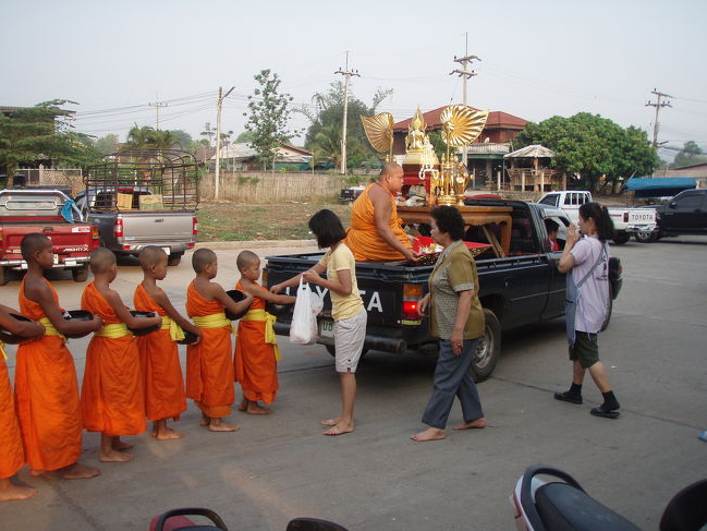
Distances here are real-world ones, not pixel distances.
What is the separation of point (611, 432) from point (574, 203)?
21125 millimetres

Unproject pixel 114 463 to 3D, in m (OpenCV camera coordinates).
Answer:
(-1.59, 1.32, 4.46)

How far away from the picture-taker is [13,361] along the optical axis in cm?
708

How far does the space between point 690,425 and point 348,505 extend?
308 cm

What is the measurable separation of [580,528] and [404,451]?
8.65 ft

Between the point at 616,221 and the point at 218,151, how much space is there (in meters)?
22.0

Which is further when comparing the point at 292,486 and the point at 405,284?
the point at 405,284

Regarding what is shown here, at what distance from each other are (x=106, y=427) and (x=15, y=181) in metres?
22.6

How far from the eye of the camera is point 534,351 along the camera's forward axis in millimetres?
7842

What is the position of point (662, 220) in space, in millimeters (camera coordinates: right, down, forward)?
(10438, -1508, 22524)

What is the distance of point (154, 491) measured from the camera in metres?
4.02

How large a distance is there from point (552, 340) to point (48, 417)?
620 cm

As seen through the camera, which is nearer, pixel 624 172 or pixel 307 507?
pixel 307 507

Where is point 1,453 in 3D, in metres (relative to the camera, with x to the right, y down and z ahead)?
(-2.00, 1.07, 3.80)

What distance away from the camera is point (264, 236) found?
2033 cm

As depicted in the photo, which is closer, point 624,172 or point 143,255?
point 143,255

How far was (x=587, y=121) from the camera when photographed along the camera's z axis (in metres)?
39.7

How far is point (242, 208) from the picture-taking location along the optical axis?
30.8 m

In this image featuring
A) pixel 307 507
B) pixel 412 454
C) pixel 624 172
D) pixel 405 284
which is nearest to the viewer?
pixel 307 507

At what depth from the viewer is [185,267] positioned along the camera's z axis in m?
14.5

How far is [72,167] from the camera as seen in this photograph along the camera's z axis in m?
35.1

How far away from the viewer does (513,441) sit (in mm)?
4958

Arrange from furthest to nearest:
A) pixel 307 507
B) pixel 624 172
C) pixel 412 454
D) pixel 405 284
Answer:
pixel 624 172, pixel 405 284, pixel 412 454, pixel 307 507
